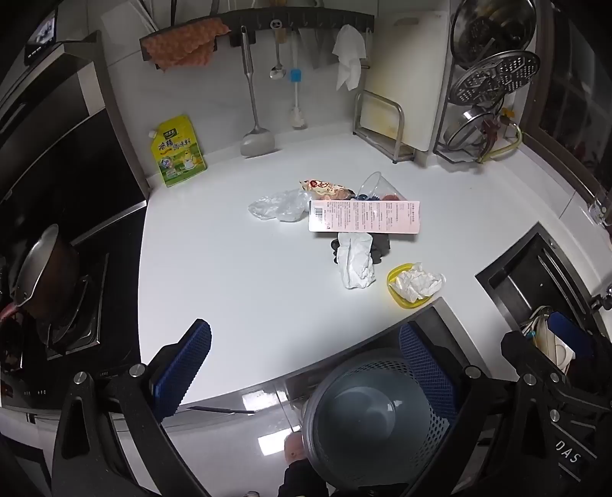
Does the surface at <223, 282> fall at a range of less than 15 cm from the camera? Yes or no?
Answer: no
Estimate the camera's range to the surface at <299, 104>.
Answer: It's 57.5 cm away.
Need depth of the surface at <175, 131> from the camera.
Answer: Roughly 48.3 cm from the viewpoint.
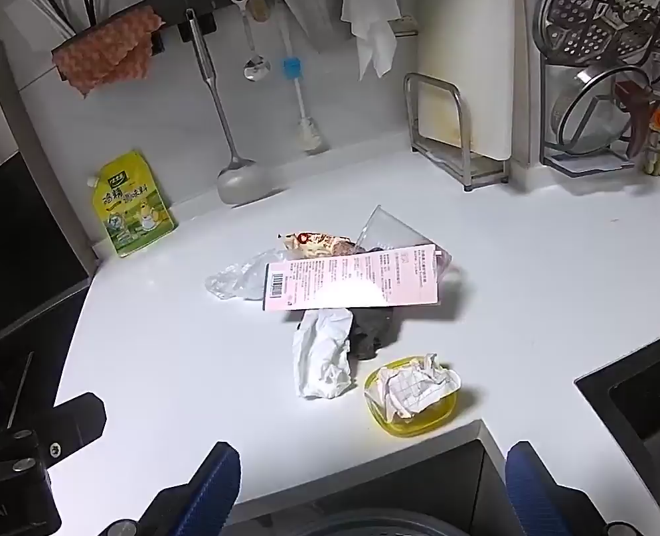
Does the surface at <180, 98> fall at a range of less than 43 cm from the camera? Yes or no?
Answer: no
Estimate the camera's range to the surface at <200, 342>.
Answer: It's 46.3 cm away.
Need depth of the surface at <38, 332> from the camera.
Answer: Roughly 61.1 cm from the viewpoint.
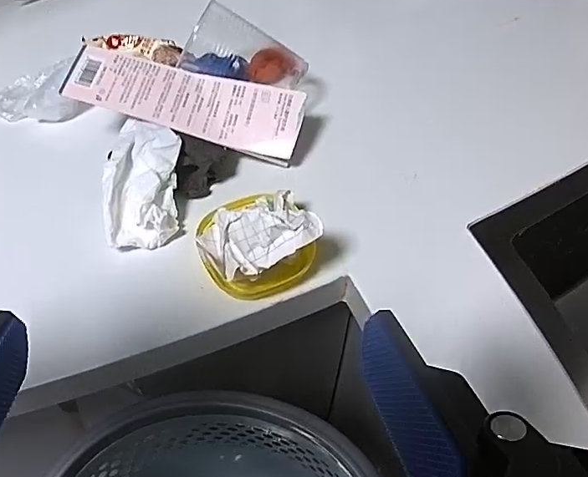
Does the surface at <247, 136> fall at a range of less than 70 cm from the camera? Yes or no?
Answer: yes
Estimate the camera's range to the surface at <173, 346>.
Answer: It's 31.3 cm away.
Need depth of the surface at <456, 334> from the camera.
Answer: Roughly 30.8 cm from the viewpoint.
